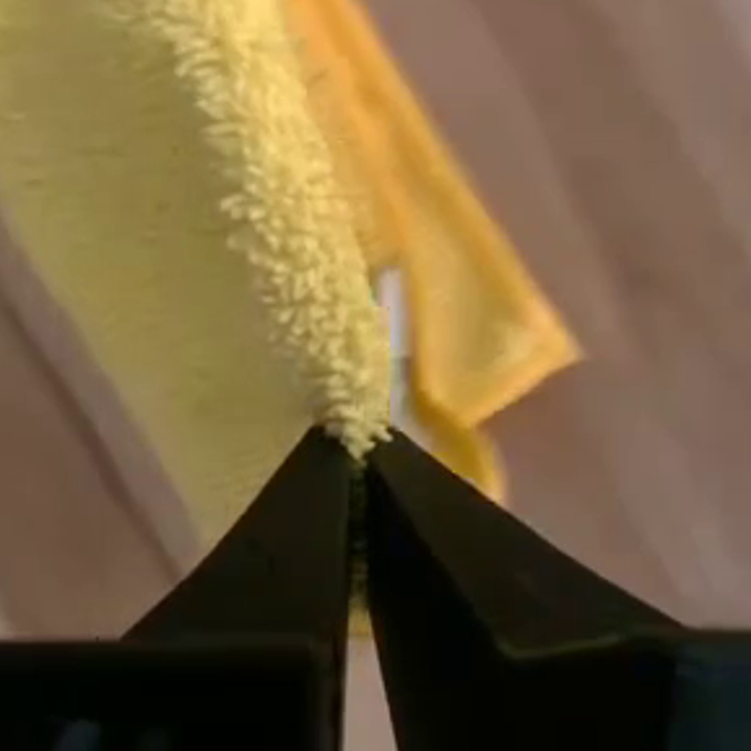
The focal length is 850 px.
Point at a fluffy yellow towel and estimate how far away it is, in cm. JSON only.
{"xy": [188, 172], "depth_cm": 14.9}
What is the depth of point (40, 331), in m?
0.184
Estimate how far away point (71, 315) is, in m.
0.177
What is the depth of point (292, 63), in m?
0.147
